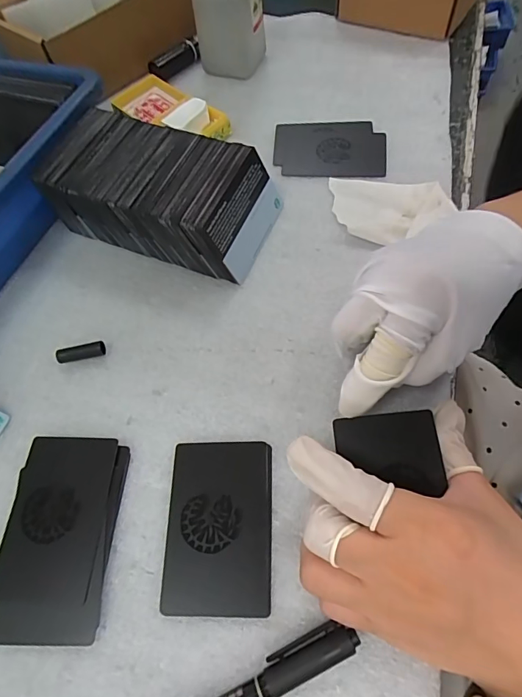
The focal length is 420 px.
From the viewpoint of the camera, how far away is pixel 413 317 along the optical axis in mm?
210

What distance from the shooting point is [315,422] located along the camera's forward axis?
9.98 inches

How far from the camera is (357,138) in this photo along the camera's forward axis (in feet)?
1.217

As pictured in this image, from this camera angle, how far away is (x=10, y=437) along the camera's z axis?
262mm

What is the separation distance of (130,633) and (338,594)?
0.107 meters

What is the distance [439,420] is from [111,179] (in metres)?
0.263

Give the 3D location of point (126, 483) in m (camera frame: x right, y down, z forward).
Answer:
(-0.077, 0.077, 0.244)

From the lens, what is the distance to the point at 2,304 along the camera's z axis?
313 mm

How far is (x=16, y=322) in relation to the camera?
30.2 centimetres

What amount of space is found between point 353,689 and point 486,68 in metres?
1.860

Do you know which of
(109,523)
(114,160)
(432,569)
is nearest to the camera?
(432,569)

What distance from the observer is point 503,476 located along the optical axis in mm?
342

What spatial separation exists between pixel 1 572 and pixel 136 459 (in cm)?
8.6

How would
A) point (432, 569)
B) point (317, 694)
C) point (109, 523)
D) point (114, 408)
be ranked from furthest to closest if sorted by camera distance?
point (114, 408), point (109, 523), point (317, 694), point (432, 569)

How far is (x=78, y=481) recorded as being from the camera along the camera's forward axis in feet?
0.787

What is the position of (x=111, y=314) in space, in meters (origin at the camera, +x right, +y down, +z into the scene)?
(-0.107, -0.024, 0.303)

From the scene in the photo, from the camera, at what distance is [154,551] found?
0.742ft

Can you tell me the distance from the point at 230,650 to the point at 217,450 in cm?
9.6

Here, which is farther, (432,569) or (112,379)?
(112,379)

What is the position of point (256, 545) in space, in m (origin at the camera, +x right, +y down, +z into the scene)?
(-0.002, 0.103, 0.222)

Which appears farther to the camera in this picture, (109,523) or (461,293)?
(109,523)

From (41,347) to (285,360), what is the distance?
16.8cm

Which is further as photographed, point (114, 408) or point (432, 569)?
point (114, 408)
